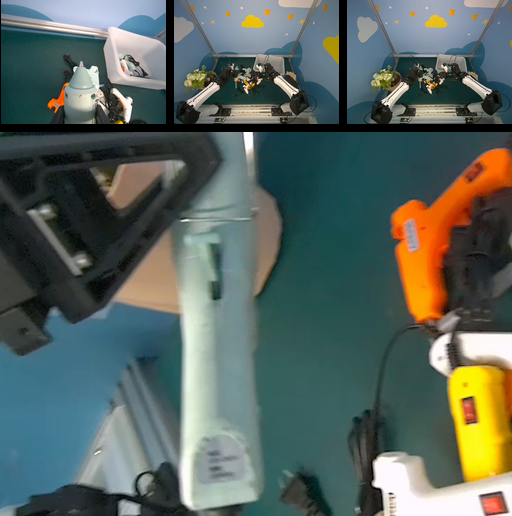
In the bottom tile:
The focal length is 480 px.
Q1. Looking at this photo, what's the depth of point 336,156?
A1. Roughly 51.3 cm.

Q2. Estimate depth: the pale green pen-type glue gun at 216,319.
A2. Roughly 20.2 cm.

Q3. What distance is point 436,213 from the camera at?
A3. Roughly 35.0 cm.

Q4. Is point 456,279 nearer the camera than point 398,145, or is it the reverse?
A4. Point 456,279.

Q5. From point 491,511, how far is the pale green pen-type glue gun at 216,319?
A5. Roughly 16.6 cm.

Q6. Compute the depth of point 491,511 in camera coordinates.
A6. Roughly 22.4 cm.

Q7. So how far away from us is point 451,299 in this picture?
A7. Roughly 33.2 cm.

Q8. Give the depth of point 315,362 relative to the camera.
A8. Roughly 44.4 cm.

